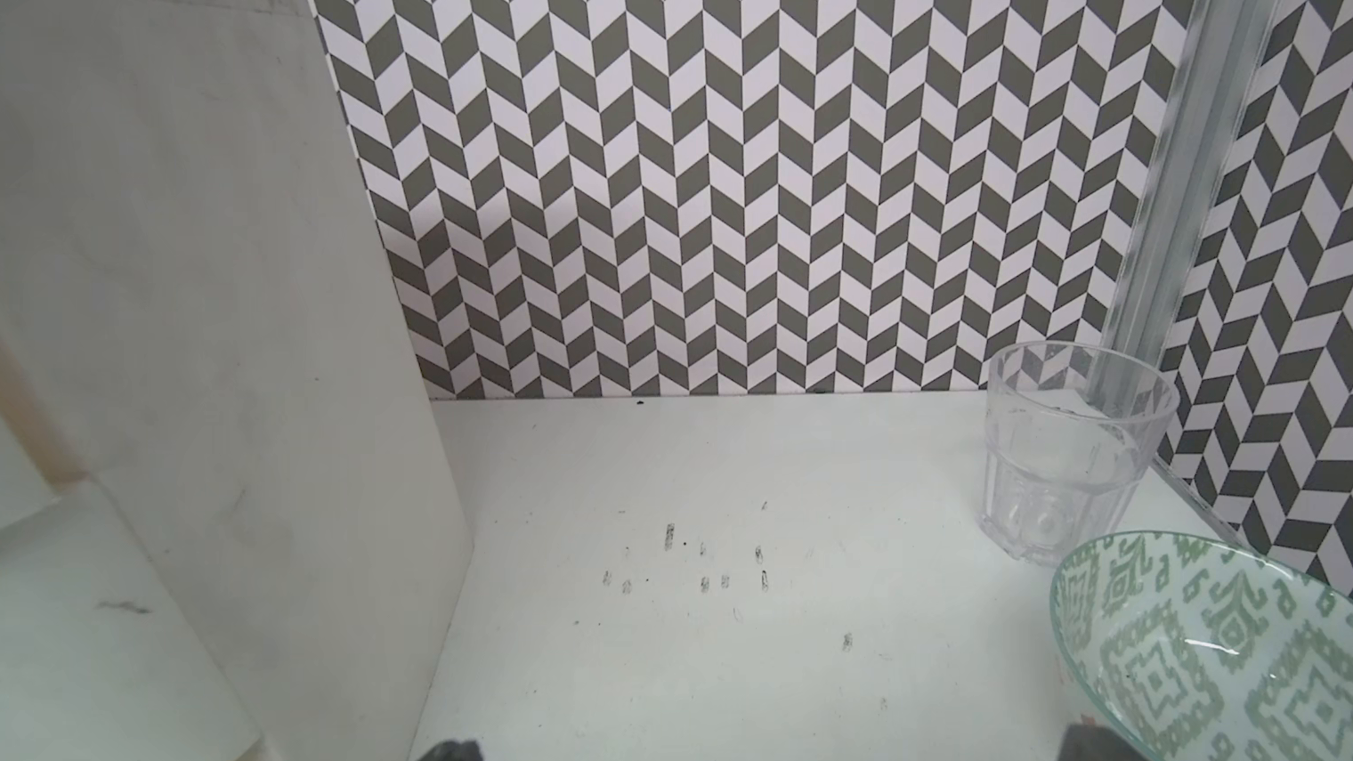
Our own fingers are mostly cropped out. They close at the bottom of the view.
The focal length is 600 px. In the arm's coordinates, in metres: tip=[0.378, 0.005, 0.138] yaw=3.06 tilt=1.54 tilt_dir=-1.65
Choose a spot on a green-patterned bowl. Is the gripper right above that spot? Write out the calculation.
Green-patterned bowl: pixel (1273, 695)
Where the gripper would land: below the image
Gap right in the image ≈ 0.200 m
Gap up in the image ≈ 0.091 m
Image right, in the arm's axes = (cos(yaw), sin(yaw)) = (cos(3.06), sin(3.06)) = (-0.997, 0.082)
Image up, in the arm's axes = (-sin(yaw), cos(yaw)) = (-0.082, -0.997)
Move = gap right × image right + gap up × image up = 0.200 × (-0.997, 0.082) + 0.091 × (-0.082, -0.997) = (-0.207, -0.074) m
Target = tip + move = (0.378, 0.005) + (-0.207, -0.074) = (0.171, -0.069) m
Length of the move = √((-0.207)² + (-0.074)²) = 0.220 m
Lined up (within 0.02 m)? 0.220 ≥ 0.02, so no
